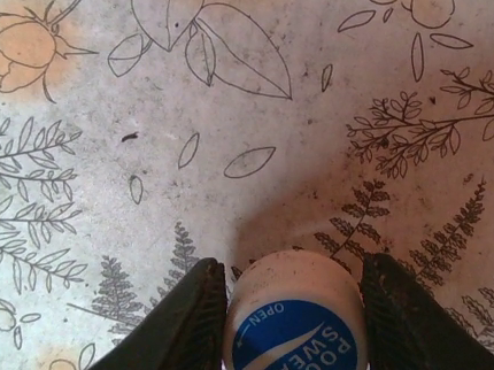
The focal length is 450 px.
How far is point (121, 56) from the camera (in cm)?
9.4
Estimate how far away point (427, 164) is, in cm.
9.6
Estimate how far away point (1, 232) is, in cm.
10.3
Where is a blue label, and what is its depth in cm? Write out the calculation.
Position in the image: (295, 351)
Edges: (232, 349), (355, 349)
Size in the image = 355 − 232 = 123 px
Real size ≈ 2.3 cm
Distance = focal length × real size ÷ size in the image = 450 × 2.3 ÷ 123 = 8.4 cm
